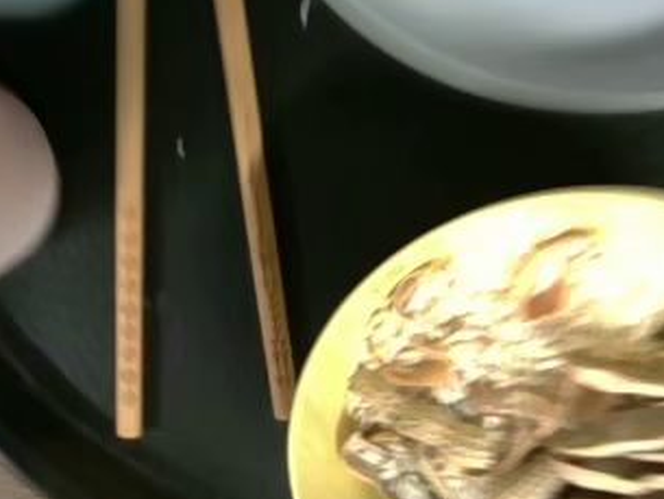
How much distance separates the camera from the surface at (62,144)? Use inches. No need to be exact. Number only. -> 8
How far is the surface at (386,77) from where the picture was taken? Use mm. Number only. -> 191
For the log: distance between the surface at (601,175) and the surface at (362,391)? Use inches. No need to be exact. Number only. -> 3
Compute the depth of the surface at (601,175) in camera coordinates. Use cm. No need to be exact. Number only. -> 19
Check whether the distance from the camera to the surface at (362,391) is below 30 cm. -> yes
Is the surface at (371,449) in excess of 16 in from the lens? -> no
